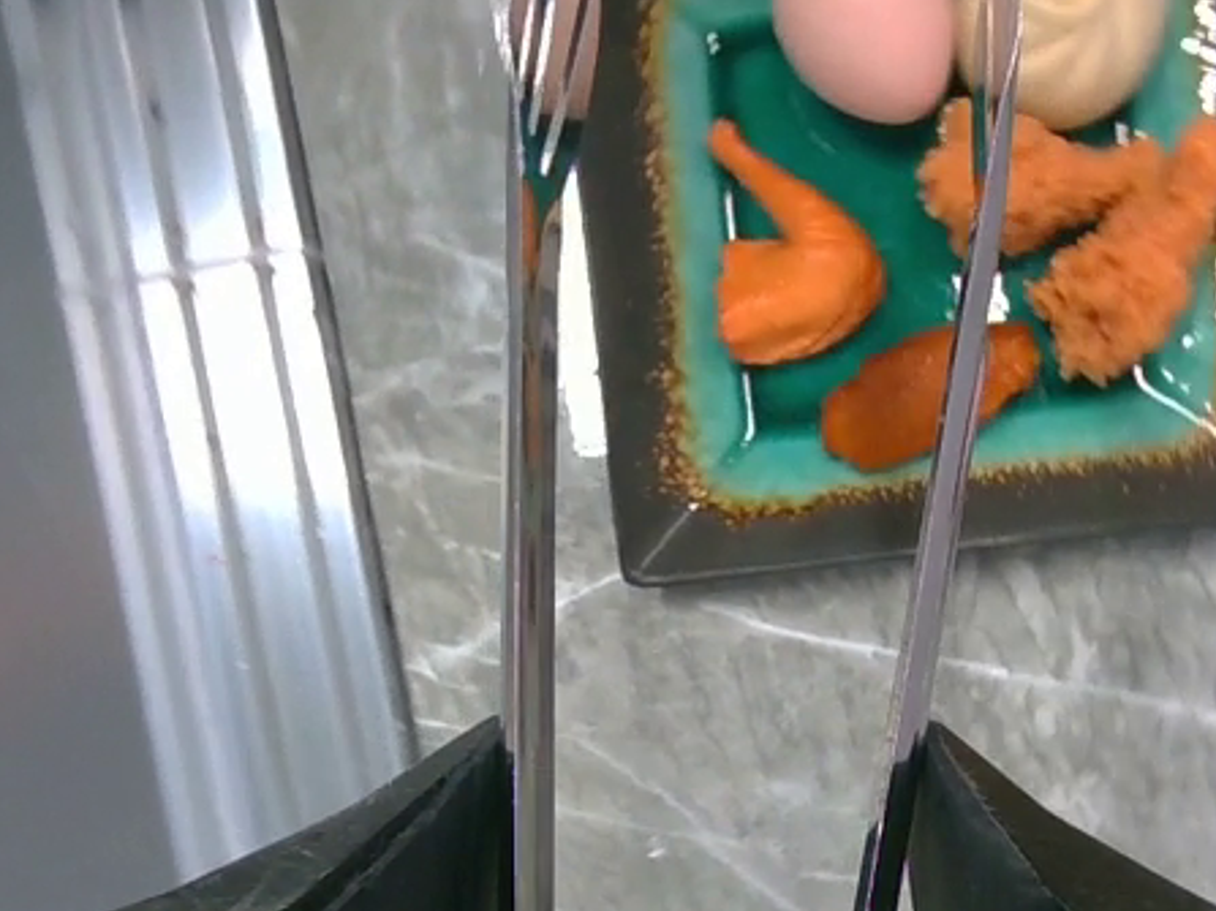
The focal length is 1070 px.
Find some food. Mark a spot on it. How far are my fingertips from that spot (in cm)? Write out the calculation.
Where the fingertips would meet: pixel (711, 741), depth ≈ 14.9 cm
Food: pixel (798, 289), depth ≈ 30.8 cm
Ahead = object depth − fingertip depth = 30.8 − 14.9 = 15.9 cm
Right of the fingertips ≈ 1.9 cm
Down from the fingertips ≈ -11.0 cm
Straight-line distance = √(ahead² + right² + down²) = √(15.9² + 1.9² + (-11.0)²) = 19.4 cm
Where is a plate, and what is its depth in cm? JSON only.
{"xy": [724, 485], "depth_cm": 32.9}
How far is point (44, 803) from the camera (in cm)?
37.9
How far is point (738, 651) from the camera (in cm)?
34.8
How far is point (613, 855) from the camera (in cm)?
35.9
